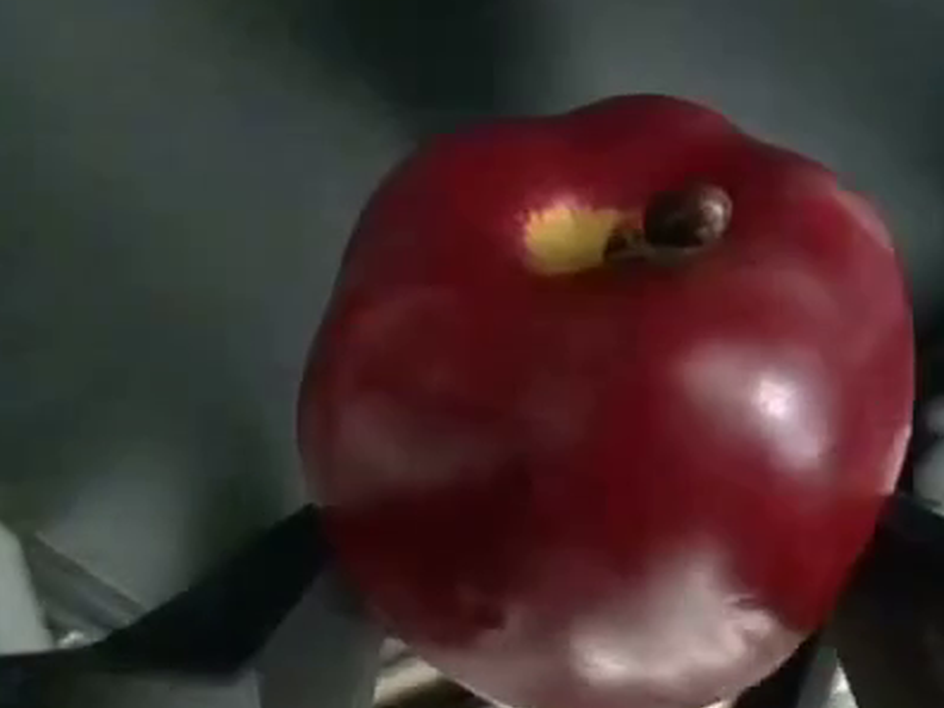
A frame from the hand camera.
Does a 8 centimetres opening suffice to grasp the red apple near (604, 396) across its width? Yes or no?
Yes
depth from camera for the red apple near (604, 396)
6.7 centimetres, roughly.
